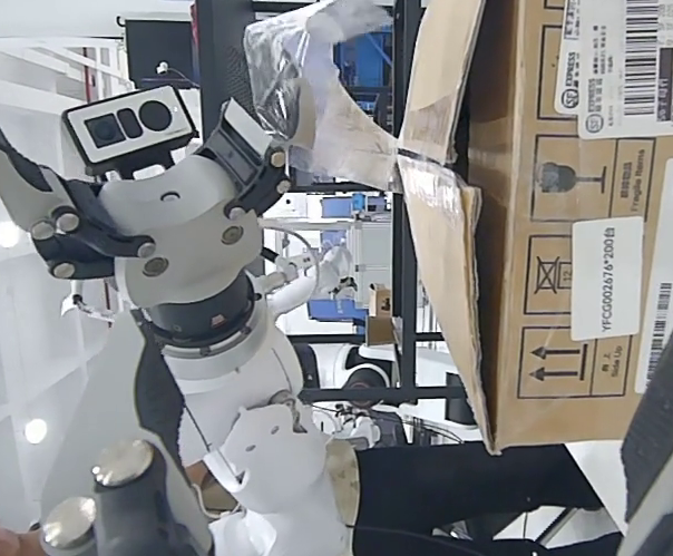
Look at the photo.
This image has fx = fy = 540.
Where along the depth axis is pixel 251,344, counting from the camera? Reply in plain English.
Relative to the camera, pixel 251,344 sits at a depth of 0.338 m.

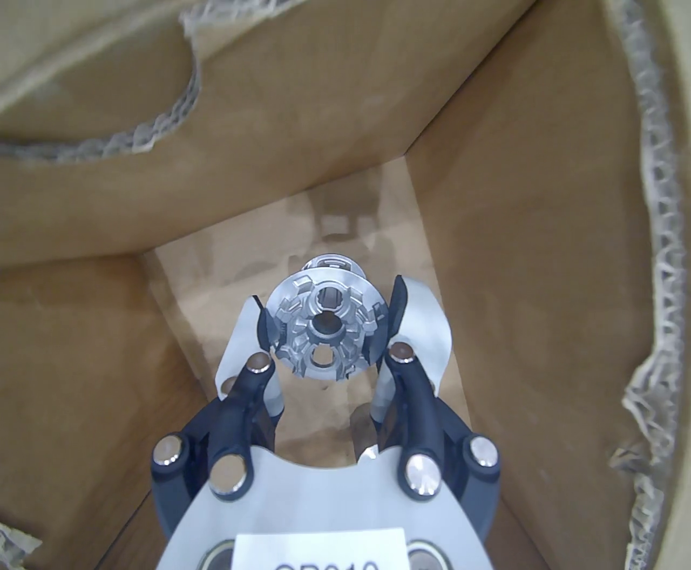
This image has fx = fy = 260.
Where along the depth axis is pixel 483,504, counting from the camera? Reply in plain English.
Relative to the camera, pixel 483,504 sits at a depth of 0.062 m.

